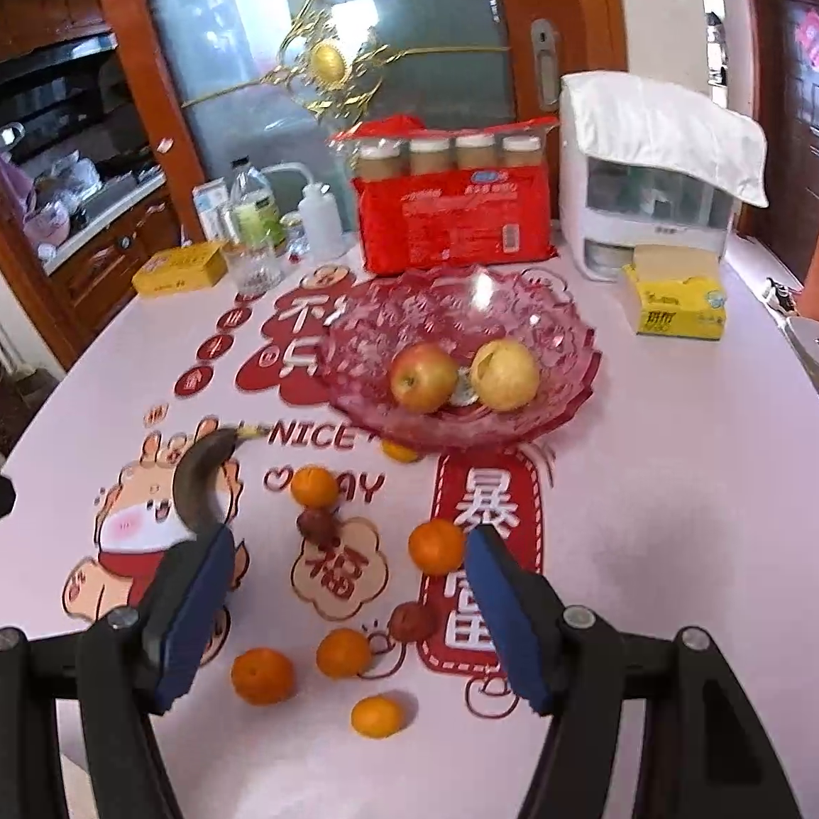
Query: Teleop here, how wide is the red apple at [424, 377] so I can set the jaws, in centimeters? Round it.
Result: About 6 centimeters
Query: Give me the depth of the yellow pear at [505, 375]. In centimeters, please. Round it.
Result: About 36 centimeters
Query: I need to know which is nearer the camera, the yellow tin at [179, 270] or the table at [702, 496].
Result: The table
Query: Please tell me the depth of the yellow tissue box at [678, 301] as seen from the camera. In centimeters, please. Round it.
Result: About 40 centimeters
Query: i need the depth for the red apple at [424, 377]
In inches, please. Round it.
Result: About 15 inches
